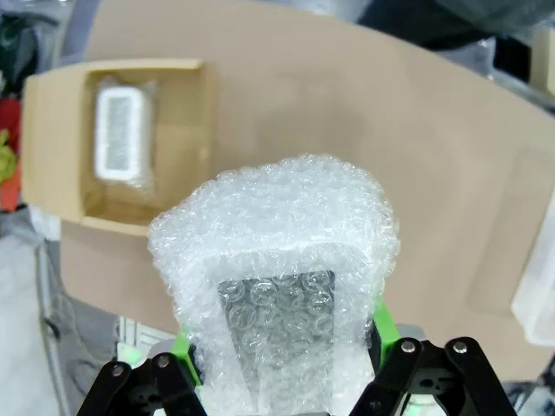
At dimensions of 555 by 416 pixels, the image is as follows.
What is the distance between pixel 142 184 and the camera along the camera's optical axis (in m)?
0.465

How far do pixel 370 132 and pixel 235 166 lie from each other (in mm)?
214

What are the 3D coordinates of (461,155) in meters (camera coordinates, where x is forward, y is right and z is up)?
(0.480, 0.304, 0.087)

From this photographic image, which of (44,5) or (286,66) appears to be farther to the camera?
(44,5)

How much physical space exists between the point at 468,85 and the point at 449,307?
0.405m

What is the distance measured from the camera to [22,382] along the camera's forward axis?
127.0cm

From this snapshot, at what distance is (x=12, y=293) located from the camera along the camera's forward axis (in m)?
1.249

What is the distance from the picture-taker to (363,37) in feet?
1.455

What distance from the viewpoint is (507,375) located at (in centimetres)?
59.1

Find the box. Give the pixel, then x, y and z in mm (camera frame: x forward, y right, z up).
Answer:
(183, 145), at (489, -145, 98)

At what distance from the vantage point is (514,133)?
465 millimetres

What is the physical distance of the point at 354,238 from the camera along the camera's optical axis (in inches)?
3.88

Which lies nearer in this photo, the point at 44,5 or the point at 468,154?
the point at 468,154

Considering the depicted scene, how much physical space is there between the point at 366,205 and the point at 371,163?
406mm

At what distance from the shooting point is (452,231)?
51.0 cm

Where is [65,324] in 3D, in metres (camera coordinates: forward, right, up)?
(1.586, -1.277, -0.697)

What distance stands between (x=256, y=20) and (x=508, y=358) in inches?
34.42

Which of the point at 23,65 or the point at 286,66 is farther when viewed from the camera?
the point at 23,65
